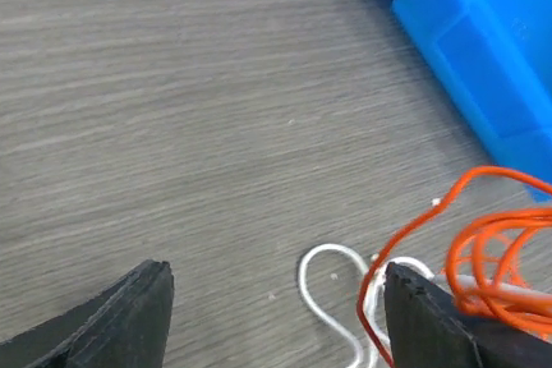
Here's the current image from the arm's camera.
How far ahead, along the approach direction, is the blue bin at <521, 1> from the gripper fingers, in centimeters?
25.3
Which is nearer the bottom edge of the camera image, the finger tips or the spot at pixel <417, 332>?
the spot at pixel <417, 332>
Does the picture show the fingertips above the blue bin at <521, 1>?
no
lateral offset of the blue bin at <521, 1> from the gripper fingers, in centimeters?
right: 16.8
